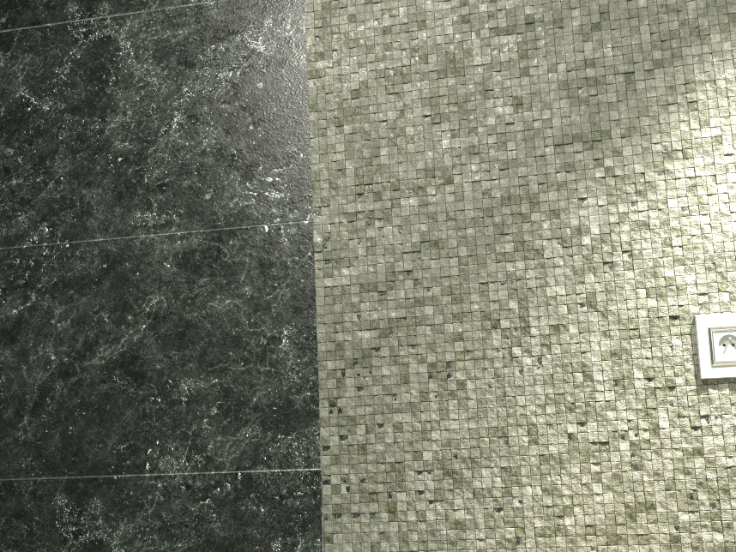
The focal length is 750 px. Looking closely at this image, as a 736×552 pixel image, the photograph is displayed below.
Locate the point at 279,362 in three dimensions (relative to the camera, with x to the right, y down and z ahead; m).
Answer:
(-0.19, 0.19, 1.71)

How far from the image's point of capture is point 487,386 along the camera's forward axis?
156 centimetres

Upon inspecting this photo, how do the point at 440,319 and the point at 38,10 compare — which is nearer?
the point at 440,319

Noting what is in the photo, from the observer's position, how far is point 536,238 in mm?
1569

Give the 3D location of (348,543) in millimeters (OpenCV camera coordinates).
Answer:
(-40, 567, 1596)

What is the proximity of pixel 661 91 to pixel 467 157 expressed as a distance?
1.43 feet

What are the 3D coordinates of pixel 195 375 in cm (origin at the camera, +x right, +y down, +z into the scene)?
(-39, 22, 176)

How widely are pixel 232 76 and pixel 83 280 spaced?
23.6 inches

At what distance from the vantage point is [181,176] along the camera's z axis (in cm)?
184

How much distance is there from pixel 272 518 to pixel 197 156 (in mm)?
848

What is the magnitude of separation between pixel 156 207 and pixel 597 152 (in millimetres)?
1028

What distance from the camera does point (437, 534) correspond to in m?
1.54

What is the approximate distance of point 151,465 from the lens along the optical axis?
1.76 m

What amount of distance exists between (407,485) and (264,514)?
33 centimetres

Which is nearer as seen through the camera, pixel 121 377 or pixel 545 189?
pixel 545 189

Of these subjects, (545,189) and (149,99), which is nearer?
(545,189)

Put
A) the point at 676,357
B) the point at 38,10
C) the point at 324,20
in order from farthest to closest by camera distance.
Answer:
the point at 38,10 > the point at 324,20 > the point at 676,357

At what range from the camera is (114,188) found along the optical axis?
1.89 meters

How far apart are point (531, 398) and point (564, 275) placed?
27 centimetres

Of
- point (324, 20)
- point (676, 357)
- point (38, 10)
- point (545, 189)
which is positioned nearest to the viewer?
point (676, 357)

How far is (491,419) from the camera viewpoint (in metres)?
1.55

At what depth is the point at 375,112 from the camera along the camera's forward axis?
1.72 meters

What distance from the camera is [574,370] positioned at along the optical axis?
1.51 metres
